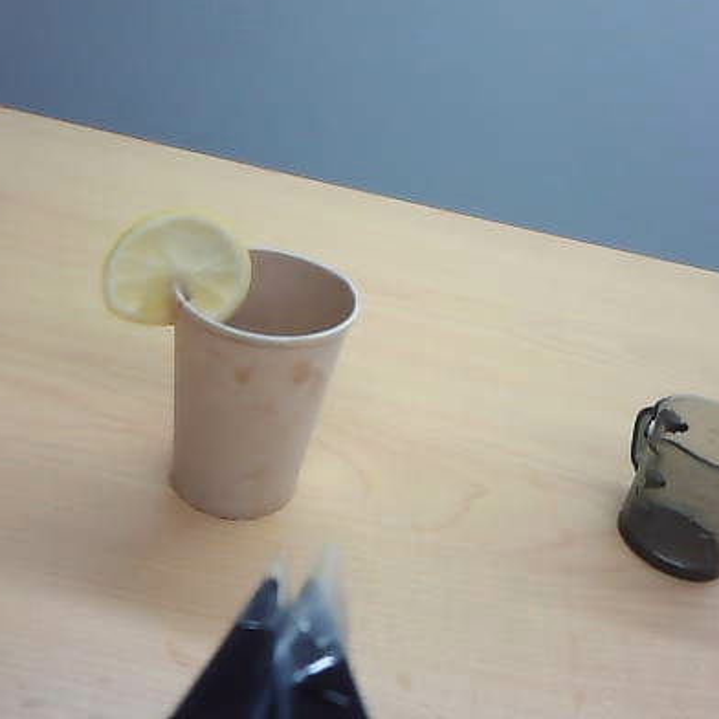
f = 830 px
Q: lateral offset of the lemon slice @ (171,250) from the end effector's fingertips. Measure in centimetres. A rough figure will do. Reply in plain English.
The lateral move that lines the hand up with the lemon slice @ (171,250) is 7 centimetres to the left.
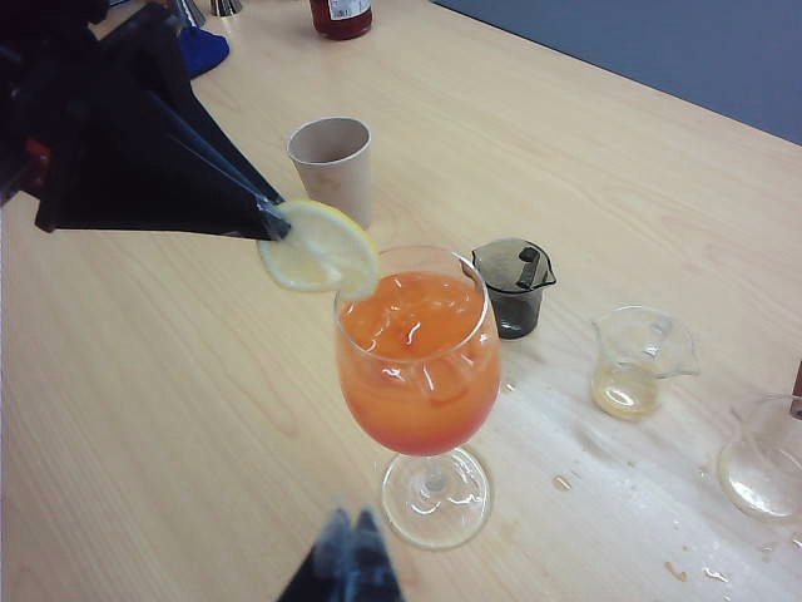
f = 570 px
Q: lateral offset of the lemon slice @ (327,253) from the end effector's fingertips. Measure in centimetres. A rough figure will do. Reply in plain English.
The lateral move that lines the hand up with the lemon slice @ (327,253) is 3 centimetres to the left.
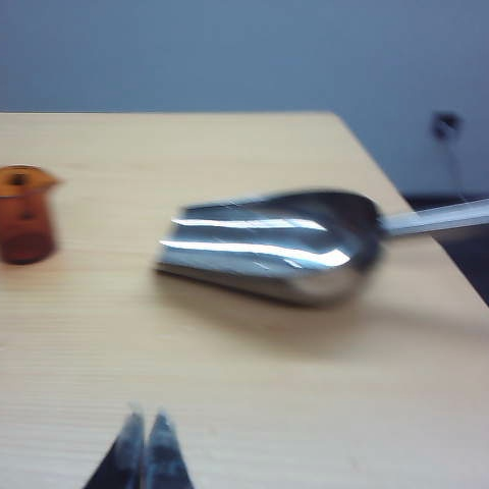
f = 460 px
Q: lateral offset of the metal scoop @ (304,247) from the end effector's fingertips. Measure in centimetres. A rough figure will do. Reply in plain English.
The lateral move that lines the hand up with the metal scoop @ (304,247) is 9 centimetres to the right.
